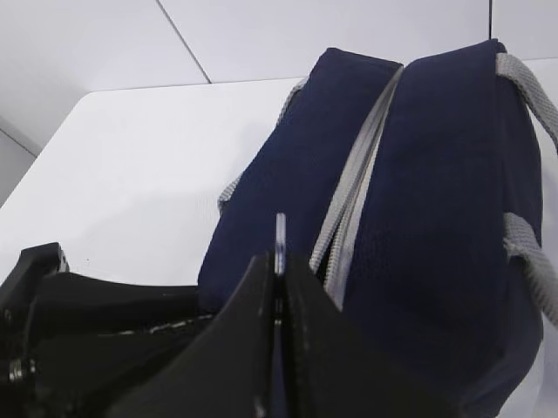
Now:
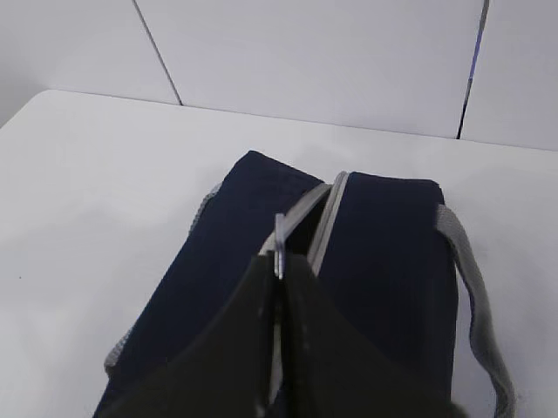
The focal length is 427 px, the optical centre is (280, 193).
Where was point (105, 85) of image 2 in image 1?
[138, 78]
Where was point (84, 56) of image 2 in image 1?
[115, 52]
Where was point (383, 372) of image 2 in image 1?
on the gripper
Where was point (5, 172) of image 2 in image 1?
[63, 172]
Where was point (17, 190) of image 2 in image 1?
[75, 185]
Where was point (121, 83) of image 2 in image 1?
[152, 72]
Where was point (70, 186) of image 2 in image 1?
[120, 174]
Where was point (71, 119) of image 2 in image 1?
[113, 115]
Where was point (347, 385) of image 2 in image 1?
on the gripper
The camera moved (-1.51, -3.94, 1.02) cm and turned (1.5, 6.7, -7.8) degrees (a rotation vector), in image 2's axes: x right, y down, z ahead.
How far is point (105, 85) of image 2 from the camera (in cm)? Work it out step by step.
Same point in image 1: (138, 78)
Lens distortion: small
With the camera's turn undone = (138, 78) rotated by (-1.5, -6.7, 7.8) degrees = (99, 63)
Shift in y = 63 − 85 = -22 px
Pixels from centre = 63 − 193 = -130 px
Depth = (focal length × move down − pixels from centre × move ahead) ÷ shift = (427 × (-3.94) − (-130) × 1.02) ÷ (-22) = (-1682.38 − (-132.6)) ÷ (-22) = -1549.78 ÷ (-22) = 70.4 cm
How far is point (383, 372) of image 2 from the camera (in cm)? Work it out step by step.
Same point in image 1: it moves with the camera, so can't triangulate
Depth ≈ 6.7 cm
